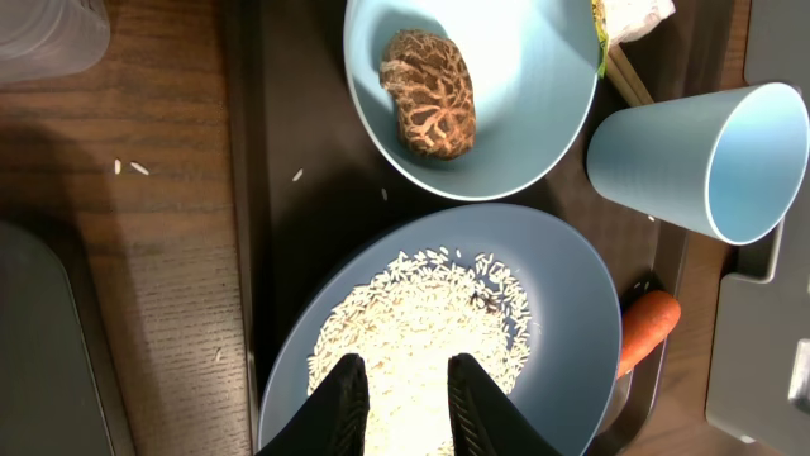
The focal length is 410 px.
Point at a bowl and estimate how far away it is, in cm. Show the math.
Position in the image: (527, 42)
Edge pixels: (353, 100), (590, 100)
Span in the image = 590 - 353 = 237 px
Actual span ≈ 11.0 cm
Distance from the camera = focal length × actual span / span in the image = 410 × 11.0 / 237 = 19.0 cm
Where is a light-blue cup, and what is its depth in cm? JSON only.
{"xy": [699, 157], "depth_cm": 18.2}
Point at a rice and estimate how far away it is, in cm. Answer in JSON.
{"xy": [428, 314], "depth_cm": 23.8}
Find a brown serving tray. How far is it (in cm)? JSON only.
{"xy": [310, 219], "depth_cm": 20.2}
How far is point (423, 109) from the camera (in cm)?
18.4
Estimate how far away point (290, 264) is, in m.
0.203
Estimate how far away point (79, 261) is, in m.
0.169
